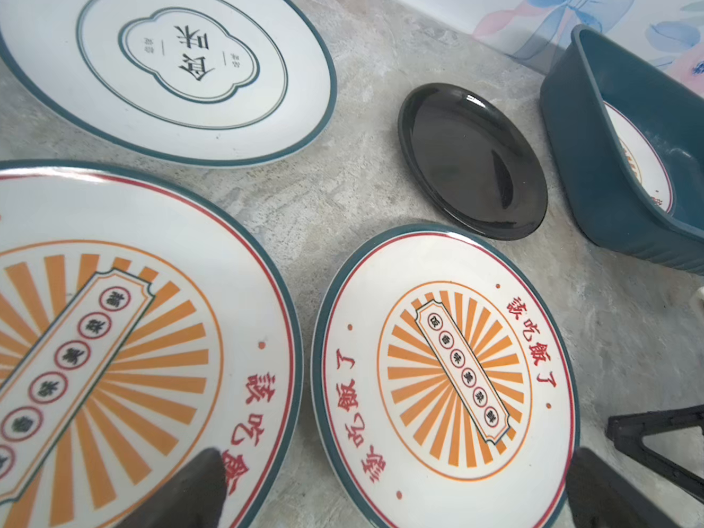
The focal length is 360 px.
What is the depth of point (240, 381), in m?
0.166
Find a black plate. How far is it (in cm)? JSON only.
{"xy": [469, 157], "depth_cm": 31.6}
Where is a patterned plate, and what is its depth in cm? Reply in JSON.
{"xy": [445, 396], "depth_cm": 21.2}
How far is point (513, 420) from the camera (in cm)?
22.7
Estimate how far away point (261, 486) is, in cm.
14.6
